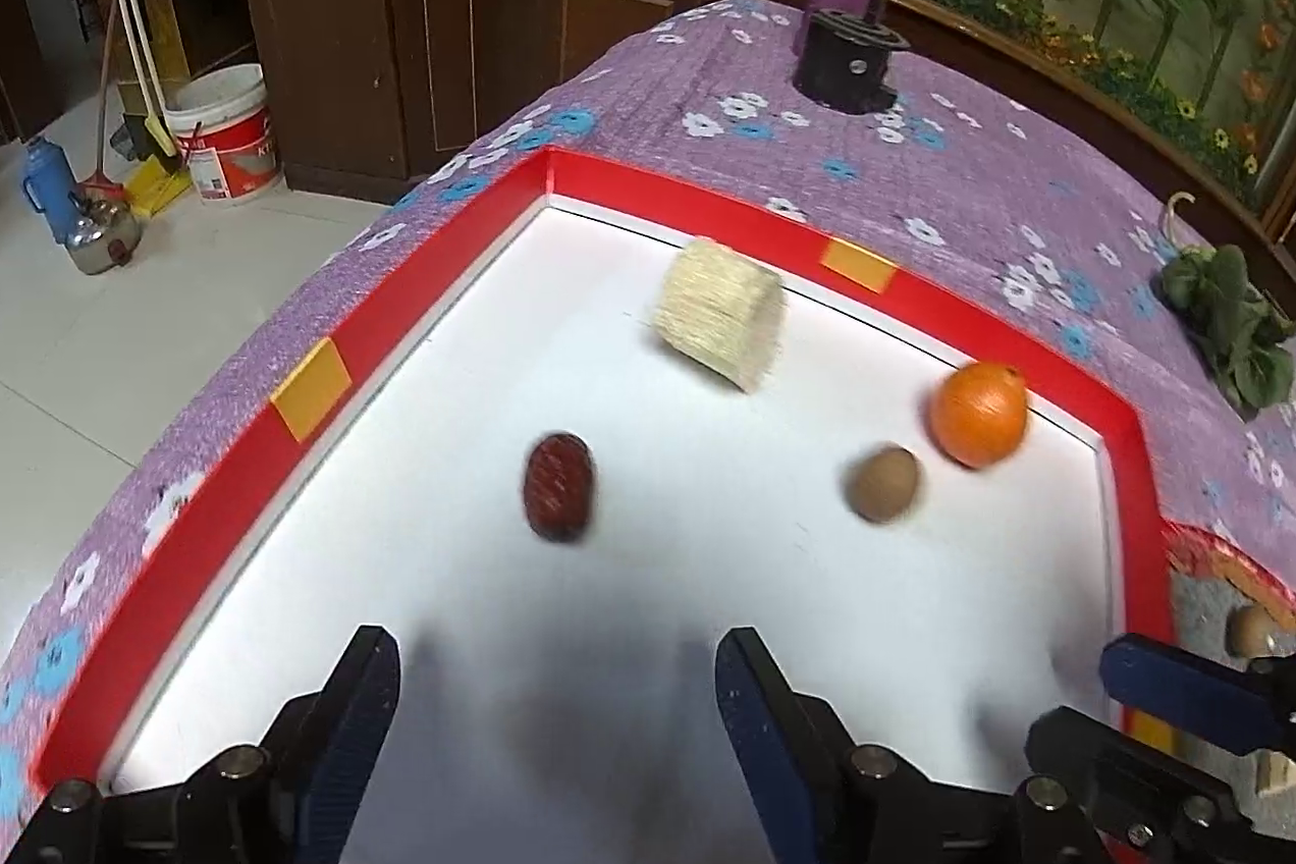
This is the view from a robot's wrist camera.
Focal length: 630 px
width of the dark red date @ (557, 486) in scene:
2 cm
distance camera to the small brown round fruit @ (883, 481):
15 cm
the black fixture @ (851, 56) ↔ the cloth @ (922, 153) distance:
8 cm
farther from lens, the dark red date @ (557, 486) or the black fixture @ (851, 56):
the black fixture
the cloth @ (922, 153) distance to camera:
31 cm
